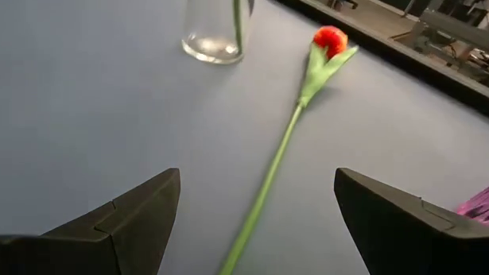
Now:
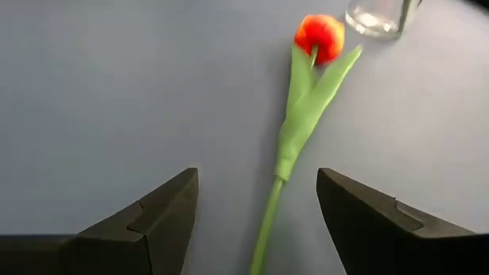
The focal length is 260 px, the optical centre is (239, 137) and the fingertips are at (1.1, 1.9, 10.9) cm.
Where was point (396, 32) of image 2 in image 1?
[237, 54]
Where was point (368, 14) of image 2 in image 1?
[206, 40]
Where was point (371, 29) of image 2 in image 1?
[212, 55]
